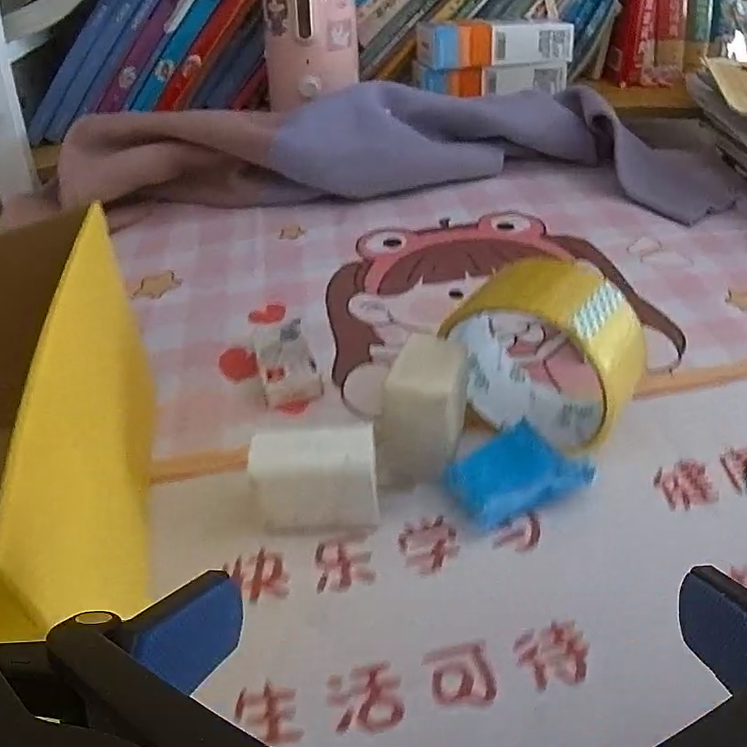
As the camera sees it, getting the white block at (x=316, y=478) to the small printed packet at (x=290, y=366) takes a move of 3.3 cm left, 5.0 cm up and 8.5 cm forward.
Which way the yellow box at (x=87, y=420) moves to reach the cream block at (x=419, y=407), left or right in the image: right.
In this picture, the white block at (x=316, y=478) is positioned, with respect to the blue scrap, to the left.
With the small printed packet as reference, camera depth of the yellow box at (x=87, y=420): closer.
